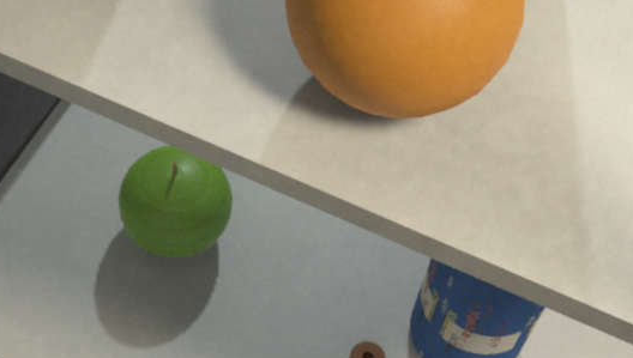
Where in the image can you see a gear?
(363,355)

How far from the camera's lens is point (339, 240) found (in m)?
0.706

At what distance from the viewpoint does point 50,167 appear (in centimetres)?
71.5

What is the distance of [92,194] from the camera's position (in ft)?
2.321

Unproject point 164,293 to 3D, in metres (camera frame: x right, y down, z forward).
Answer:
(-0.088, 0.067, 0.675)

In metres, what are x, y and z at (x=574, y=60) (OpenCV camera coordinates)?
(0.090, -0.041, 0.405)

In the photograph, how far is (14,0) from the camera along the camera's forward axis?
39.7 centimetres

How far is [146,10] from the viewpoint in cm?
40.0

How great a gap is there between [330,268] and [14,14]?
338 mm

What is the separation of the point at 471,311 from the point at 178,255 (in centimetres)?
17.7

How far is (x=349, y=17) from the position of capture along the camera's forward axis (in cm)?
33.6

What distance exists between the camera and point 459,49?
0.338 metres

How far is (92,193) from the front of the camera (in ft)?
2.322
